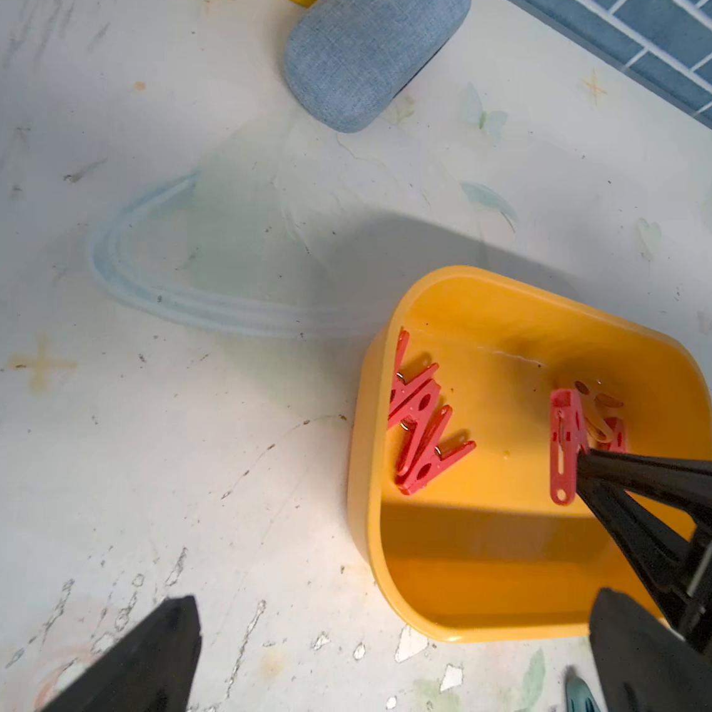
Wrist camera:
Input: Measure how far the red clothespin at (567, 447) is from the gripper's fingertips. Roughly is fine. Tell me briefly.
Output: 16 cm away.
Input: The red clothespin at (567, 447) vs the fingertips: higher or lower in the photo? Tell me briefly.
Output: In the photo, the red clothespin at (567, 447) appears higher than the fingertips.
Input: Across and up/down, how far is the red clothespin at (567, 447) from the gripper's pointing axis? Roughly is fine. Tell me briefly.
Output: Shift 9 cm to the right and 5 cm down.
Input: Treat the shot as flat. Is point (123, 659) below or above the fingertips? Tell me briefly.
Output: Point (123, 659) appears below the fingertips in the shot.
